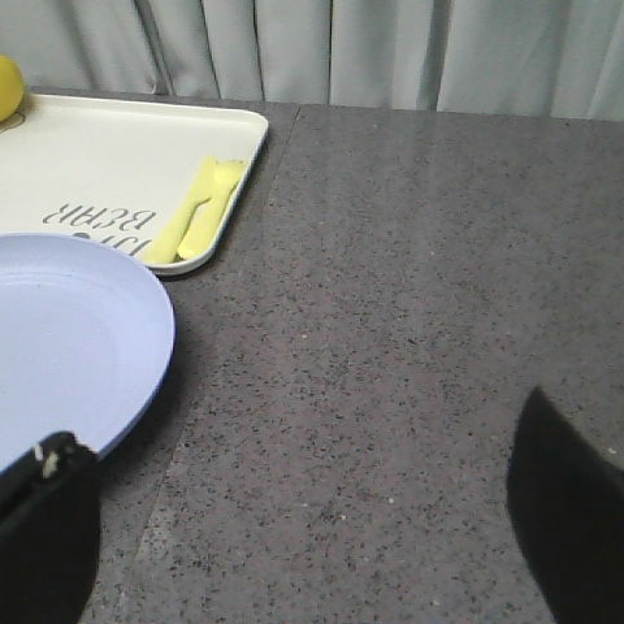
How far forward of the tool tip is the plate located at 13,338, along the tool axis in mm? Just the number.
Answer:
269
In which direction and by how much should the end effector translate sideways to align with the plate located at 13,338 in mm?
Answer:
left: 175
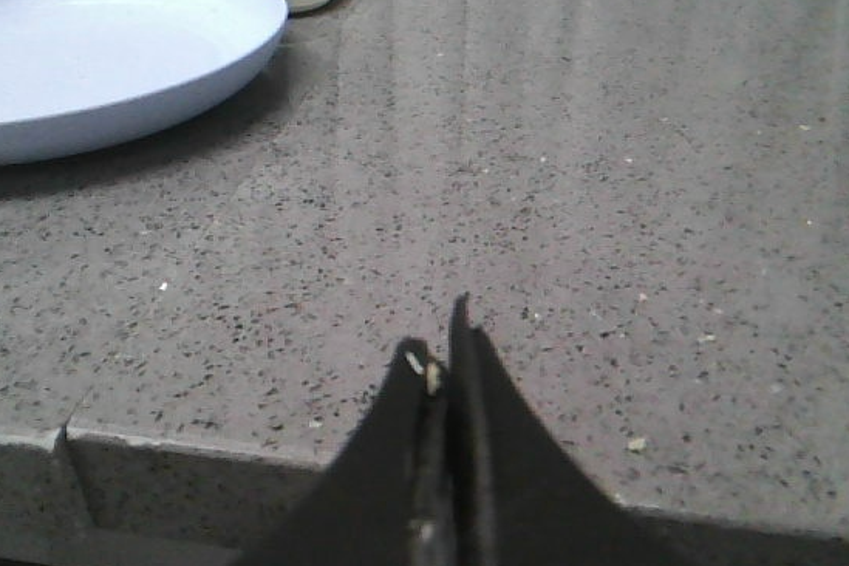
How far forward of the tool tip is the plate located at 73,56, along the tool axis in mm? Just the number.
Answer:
291
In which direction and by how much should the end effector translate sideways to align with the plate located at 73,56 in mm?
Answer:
left: 188
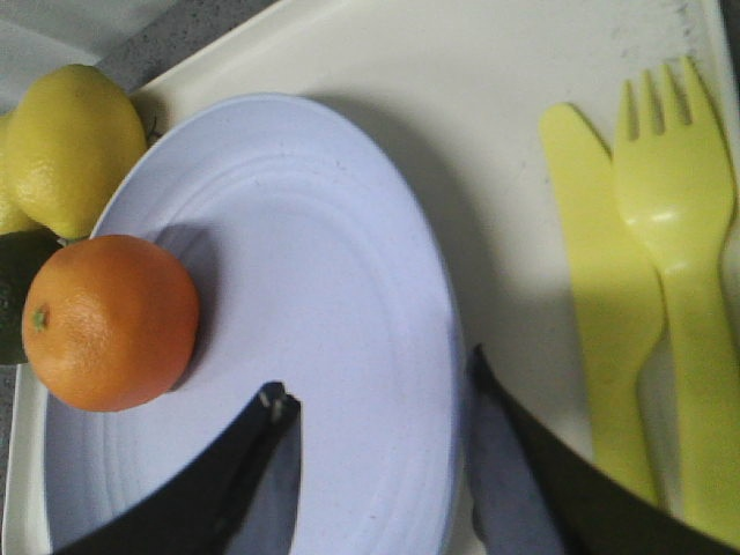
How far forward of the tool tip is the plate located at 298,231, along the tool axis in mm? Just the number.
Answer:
127
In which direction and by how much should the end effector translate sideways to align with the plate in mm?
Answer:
left: 32
